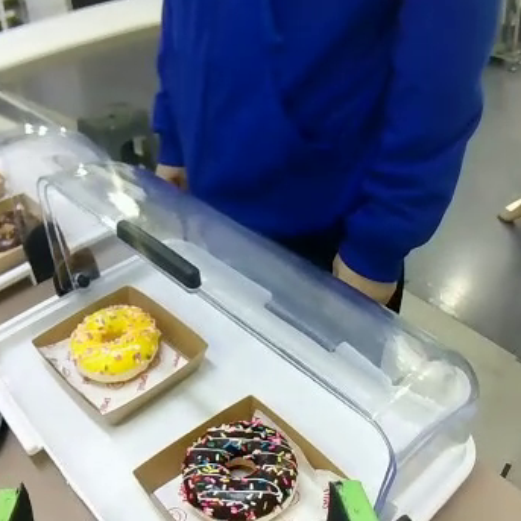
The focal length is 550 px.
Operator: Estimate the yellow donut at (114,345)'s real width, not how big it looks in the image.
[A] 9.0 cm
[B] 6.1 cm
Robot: [A] 9.0 cm
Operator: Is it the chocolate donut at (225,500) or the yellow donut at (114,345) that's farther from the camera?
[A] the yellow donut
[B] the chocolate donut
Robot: [A] the yellow donut
